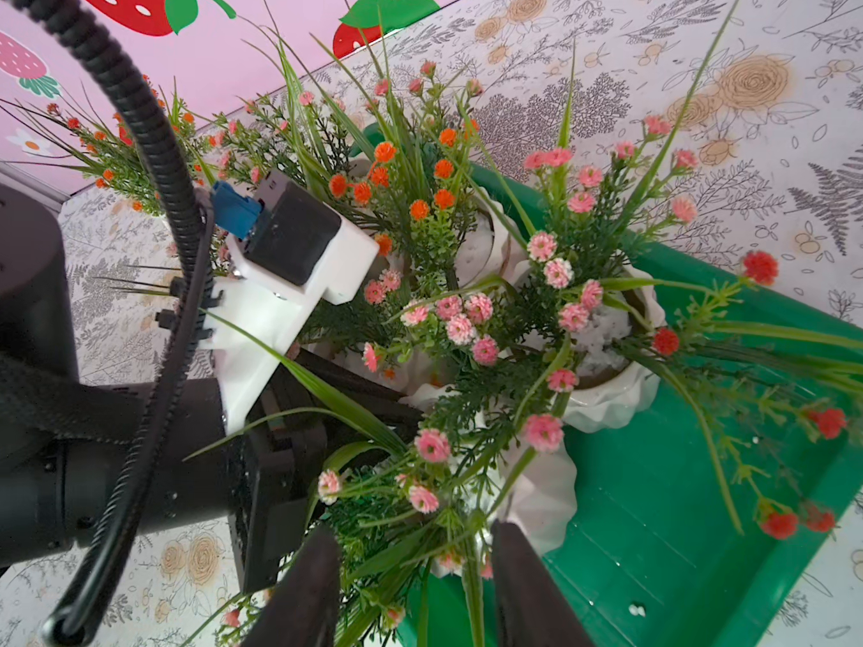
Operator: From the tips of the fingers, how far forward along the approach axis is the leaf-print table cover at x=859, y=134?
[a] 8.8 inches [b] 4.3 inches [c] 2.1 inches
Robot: a
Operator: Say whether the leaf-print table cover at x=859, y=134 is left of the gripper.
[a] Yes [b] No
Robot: b
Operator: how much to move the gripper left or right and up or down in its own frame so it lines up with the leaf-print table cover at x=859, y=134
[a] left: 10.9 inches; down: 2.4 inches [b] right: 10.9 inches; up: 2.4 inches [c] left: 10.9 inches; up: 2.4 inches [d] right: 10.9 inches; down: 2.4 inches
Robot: b
